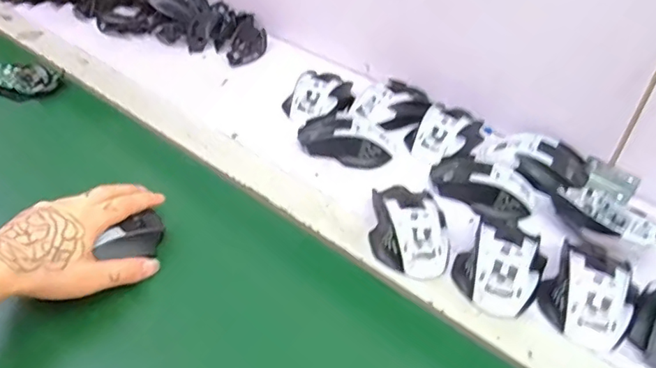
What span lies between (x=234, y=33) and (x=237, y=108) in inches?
7.62

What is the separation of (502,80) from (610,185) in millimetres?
183

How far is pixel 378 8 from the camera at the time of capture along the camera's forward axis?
73.3 centimetres

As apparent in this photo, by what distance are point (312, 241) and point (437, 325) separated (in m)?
0.194

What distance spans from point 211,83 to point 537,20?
42.8 centimetres

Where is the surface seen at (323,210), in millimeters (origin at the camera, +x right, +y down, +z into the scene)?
(-5, 28, 556)

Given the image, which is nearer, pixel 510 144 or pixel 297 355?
pixel 510 144

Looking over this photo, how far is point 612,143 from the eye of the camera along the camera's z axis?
605 millimetres

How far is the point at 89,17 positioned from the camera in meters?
0.874

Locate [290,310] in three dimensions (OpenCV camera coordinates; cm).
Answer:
(-5.0, 16.8, 71.7)

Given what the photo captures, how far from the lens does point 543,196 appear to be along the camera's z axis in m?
0.584

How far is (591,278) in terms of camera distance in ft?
1.517

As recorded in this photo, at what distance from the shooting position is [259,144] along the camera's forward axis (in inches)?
25.27

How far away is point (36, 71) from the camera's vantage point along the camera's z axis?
27.32 inches

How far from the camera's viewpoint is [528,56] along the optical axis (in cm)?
66.5

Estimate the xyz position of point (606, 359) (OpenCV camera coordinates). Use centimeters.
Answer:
(22.4, 14.2, 43.4)

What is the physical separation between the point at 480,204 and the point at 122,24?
2.060 feet

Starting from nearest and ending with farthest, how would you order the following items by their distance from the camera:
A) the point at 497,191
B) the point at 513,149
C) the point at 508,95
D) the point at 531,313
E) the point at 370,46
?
the point at 531,313, the point at 497,191, the point at 513,149, the point at 508,95, the point at 370,46

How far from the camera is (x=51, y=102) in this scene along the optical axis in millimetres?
683

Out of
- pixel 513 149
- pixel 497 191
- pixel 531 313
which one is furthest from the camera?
pixel 513 149

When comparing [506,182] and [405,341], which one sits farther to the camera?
[405,341]

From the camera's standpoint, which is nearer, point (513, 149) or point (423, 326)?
point (513, 149)

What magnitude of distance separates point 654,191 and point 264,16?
1.942ft
